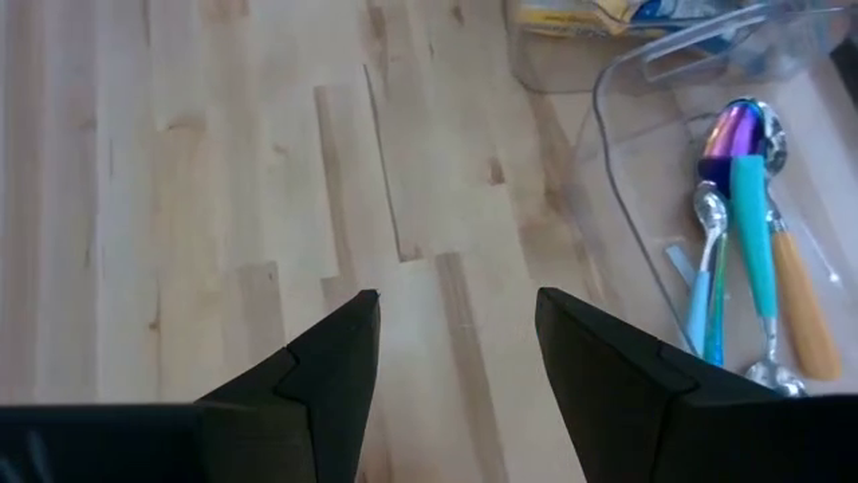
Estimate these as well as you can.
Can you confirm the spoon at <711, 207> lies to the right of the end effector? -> Yes
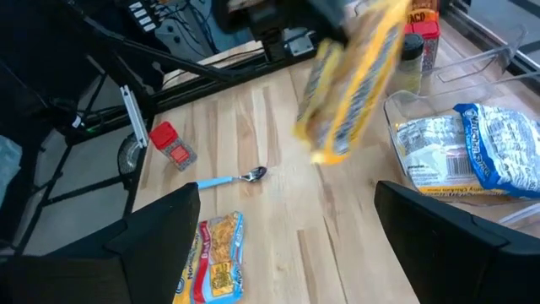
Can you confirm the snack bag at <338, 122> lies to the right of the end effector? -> Yes
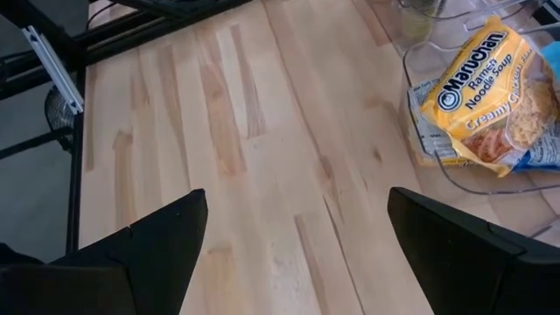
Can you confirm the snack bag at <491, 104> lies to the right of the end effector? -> Yes
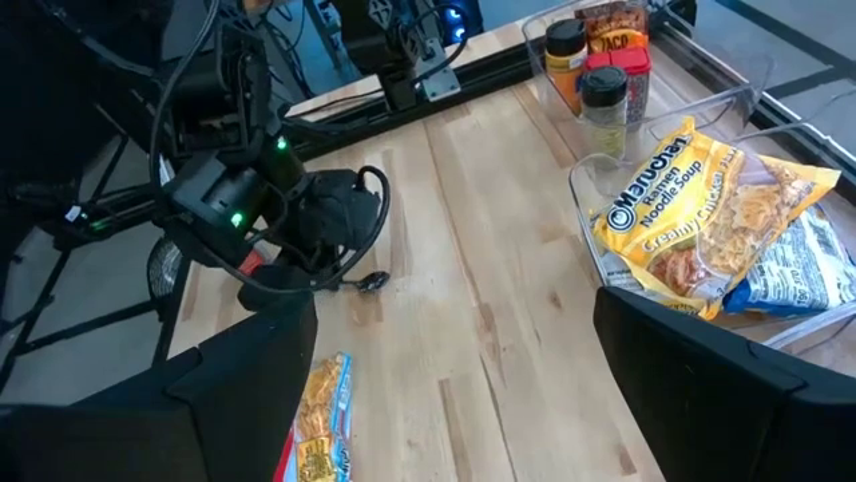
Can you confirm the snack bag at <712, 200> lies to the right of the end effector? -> Yes
